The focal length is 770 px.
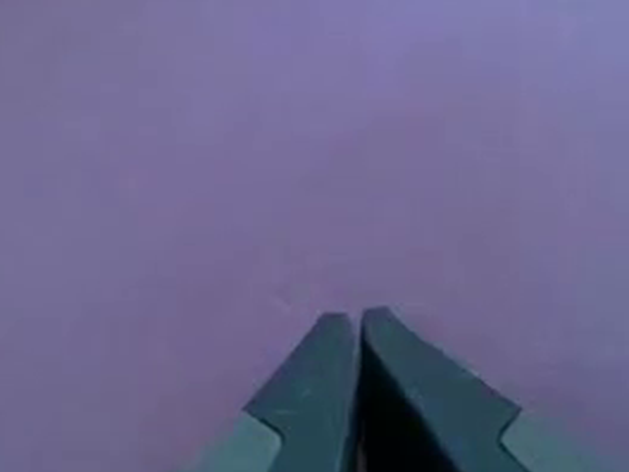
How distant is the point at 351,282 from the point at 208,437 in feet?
0.105

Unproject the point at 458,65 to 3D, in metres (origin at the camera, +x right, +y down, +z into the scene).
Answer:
(0.022, -0.026, 0.119)

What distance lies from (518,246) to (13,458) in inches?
3.46

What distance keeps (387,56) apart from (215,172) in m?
0.034

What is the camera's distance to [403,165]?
118 millimetres

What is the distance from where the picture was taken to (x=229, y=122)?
0.129 metres

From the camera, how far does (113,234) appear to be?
0.429ft

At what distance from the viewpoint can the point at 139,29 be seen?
0.140 m

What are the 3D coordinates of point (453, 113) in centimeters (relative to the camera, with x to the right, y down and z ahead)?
(2.1, -1.9, 11.7)

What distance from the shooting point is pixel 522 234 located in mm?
111

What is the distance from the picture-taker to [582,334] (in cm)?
10.6

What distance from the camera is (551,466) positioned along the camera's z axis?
0.065 meters

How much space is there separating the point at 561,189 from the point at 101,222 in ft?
0.247

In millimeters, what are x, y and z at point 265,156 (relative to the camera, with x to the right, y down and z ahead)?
(-8, -13, 125)

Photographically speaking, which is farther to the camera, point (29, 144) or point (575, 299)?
point (29, 144)

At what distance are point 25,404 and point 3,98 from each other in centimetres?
5.8

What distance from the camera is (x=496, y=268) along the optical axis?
0.111 m

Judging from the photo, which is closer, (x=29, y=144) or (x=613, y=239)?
(x=613, y=239)

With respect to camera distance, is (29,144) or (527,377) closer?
(527,377)

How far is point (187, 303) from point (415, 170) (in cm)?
4.2

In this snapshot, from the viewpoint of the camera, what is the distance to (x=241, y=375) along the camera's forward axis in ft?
0.386
